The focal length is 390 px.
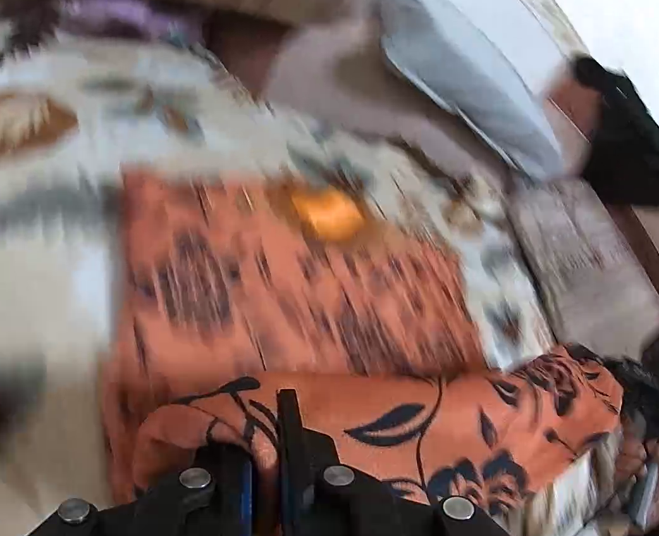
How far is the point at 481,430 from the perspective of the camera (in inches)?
5.42

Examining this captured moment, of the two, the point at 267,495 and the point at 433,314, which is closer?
the point at 267,495

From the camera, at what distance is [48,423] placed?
0.532 feet

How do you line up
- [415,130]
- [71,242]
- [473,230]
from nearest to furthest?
1. [71,242]
2. [415,130]
3. [473,230]

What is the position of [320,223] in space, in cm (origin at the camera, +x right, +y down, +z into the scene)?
(-0.9, -4.9, 42.8)

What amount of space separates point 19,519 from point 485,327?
600 millimetres

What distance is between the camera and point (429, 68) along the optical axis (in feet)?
1.813

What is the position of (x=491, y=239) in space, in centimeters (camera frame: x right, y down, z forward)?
(35.7, -6.6, 79.8)

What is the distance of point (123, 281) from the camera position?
0.828 ft

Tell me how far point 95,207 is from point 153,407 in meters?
0.172

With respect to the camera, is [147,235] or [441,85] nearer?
[147,235]

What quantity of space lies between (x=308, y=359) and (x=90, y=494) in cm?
18.6

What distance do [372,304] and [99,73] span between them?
409 millimetres

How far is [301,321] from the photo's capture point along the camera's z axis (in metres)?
0.317

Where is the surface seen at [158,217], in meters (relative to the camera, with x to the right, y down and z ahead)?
(-0.122, -0.039, 0.260)

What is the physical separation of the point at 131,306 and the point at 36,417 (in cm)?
9.5

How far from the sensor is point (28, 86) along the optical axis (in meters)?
0.288

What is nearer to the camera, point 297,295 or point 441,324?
point 297,295

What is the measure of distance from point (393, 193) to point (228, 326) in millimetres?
425

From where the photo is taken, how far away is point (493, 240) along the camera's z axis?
805 millimetres

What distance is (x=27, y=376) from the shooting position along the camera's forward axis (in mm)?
170

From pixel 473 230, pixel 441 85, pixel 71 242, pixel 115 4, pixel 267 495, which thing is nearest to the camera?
pixel 267 495

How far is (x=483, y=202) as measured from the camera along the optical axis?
2.670 feet
